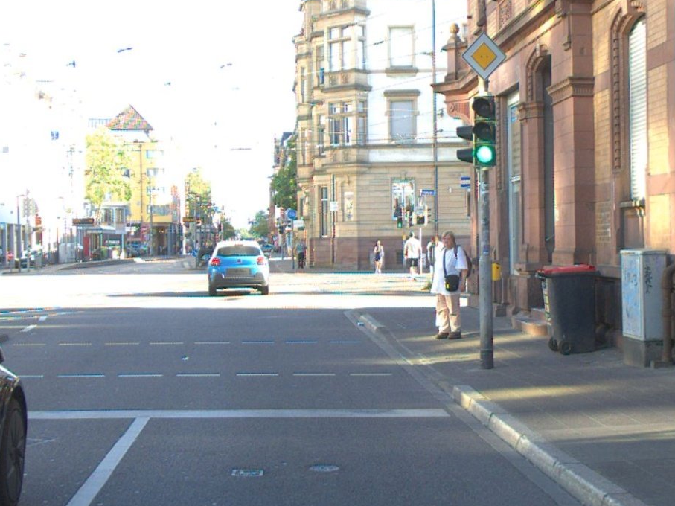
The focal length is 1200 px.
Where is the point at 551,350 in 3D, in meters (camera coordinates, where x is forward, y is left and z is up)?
(16.12, -2.90, -1.25)

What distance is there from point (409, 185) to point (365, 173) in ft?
21.0

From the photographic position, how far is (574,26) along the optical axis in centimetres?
1670

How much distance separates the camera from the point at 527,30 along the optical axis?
19195 mm

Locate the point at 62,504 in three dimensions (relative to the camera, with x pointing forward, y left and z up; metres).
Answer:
(7.35, 1.66, -1.45)

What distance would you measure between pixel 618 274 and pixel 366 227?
49.6 meters

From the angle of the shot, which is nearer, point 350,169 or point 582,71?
point 582,71

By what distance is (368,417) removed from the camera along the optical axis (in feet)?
36.2

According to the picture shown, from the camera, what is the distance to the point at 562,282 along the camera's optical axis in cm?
1533

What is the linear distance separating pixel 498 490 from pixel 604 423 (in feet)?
7.72

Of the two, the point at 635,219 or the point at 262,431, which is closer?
the point at 262,431

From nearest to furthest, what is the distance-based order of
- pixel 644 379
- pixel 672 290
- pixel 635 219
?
pixel 644 379 < pixel 672 290 < pixel 635 219

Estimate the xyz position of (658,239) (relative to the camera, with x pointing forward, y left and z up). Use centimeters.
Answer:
(1425, -384, 16)

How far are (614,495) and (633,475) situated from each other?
66cm

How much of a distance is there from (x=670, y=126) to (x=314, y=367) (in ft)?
17.2

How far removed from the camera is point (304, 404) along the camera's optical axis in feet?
38.8

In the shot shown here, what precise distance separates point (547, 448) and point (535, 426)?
1064mm

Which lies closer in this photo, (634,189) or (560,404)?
(560,404)

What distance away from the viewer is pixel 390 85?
64.9 metres

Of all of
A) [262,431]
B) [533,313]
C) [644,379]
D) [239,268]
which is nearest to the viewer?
[262,431]

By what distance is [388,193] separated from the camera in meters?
64.9

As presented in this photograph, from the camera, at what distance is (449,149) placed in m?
64.6

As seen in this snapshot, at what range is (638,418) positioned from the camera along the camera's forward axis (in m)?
9.97
